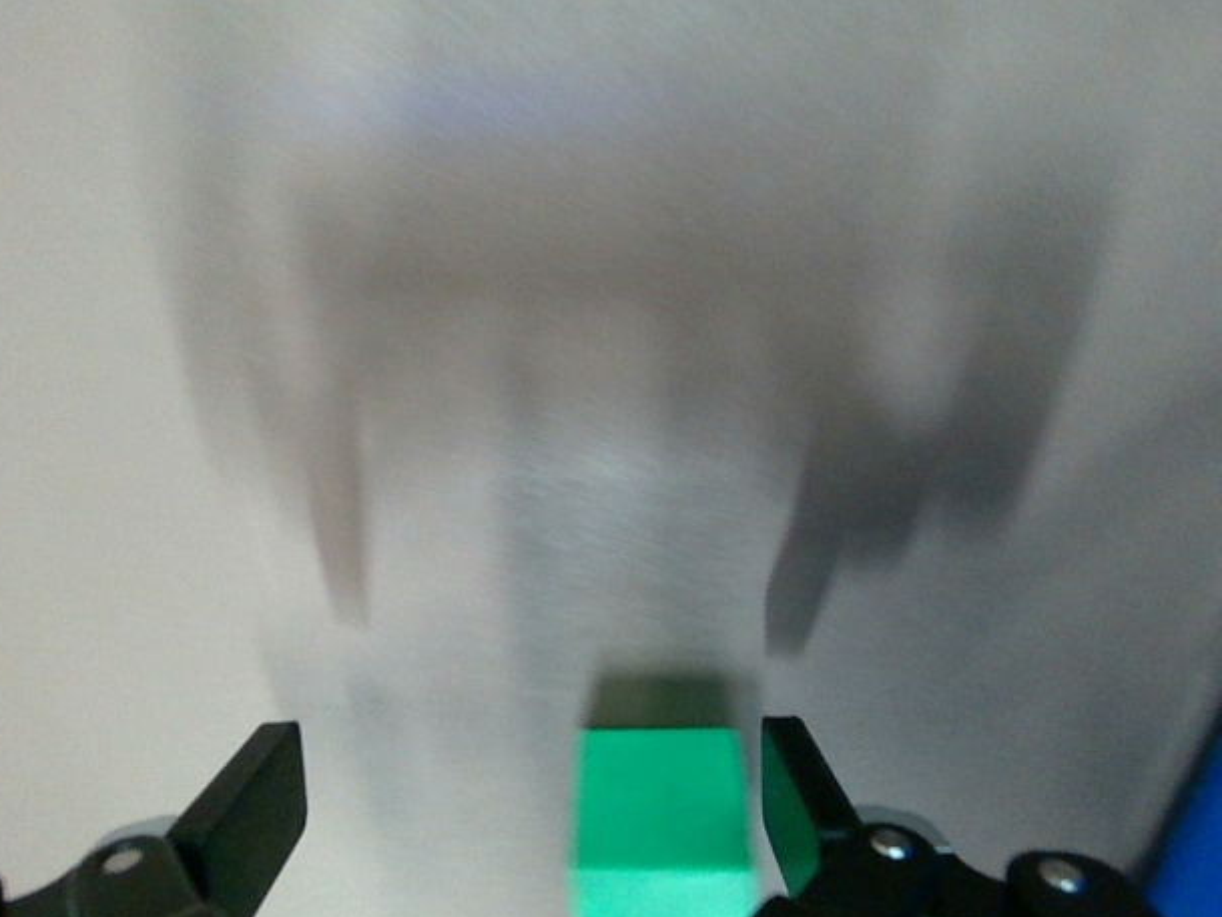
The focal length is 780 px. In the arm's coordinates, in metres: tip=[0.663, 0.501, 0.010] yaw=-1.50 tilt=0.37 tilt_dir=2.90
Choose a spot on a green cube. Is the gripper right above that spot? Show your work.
Green cube: pixel (661, 817)
Where the gripper would land: (543, 686)
Gap right in the image ~ 0.028 m
Gap up in the image ~ -0.006 m
Image right, in the arm's axes = (cos(yaw), sin(yaw)) = (cos(-1.50), sin(-1.50)) = (0.071, -0.997)
Image up, in the arm's axes = (-sin(yaw), cos(yaw)) = (0.997, 0.071)
Move = gap right * image right + gap up * image up = 0.028 * (0.071, -0.997) + (-0.006) * (0.997, 0.071) = (-0.004, -0.028) m
Target = tip + move = (0.663, 0.501) + (-0.004, -0.028) = (0.659, 0.473) m
Distance to move = sqrt((-0.004)**2 + (-0.028)**2) = 0.028 m
Lined up (within 0.02 m)? 0.028 >= 0.02, so no
